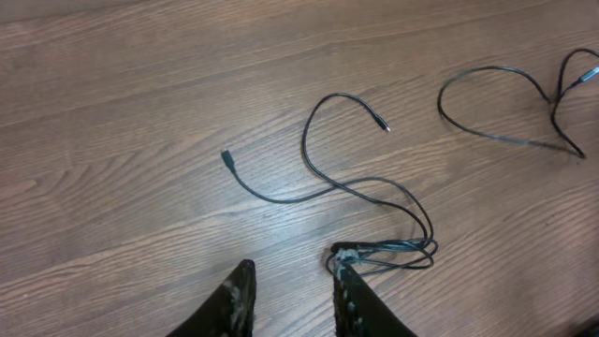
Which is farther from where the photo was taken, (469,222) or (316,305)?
(469,222)

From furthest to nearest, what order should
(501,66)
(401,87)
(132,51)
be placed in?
(501,66) → (401,87) → (132,51)

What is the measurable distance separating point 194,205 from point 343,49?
1.204ft

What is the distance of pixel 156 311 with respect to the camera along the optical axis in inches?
15.50

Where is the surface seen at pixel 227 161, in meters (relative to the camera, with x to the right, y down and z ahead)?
(-0.108, -0.011, 0.455)

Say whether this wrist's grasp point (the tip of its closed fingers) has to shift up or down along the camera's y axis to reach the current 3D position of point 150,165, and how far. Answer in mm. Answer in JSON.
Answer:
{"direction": "up", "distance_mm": 39}

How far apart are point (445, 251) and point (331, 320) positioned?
0.210 m

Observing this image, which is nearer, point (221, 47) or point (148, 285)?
point (148, 285)

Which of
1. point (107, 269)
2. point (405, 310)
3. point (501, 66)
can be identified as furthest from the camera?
point (501, 66)

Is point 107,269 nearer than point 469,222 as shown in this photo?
Yes

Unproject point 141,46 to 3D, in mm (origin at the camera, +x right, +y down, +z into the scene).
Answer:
(-254, -196, 483)

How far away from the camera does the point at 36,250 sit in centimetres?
38.9

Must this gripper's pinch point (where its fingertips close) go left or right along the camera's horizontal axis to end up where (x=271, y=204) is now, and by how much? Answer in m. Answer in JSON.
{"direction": "left", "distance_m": 0.042}

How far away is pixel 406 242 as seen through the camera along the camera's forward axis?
36.1cm

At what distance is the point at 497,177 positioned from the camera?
527 millimetres

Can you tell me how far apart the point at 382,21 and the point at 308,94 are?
218 mm

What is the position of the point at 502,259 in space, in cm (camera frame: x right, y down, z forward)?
(32.8, 14.8, 49.0)

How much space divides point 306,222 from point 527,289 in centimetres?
37.5

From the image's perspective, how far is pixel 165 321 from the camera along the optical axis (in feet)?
1.288

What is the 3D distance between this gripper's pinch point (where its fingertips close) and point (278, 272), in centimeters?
35.5

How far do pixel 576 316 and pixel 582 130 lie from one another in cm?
34.3

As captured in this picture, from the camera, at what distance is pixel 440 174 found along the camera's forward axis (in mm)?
510

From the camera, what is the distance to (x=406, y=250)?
14.28 inches

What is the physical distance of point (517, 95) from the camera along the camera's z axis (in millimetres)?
580

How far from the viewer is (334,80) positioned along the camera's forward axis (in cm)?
52.4

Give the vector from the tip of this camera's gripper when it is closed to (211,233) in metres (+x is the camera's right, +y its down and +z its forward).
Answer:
(-0.124, 0.057, 0.334)

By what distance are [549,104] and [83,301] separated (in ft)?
2.769
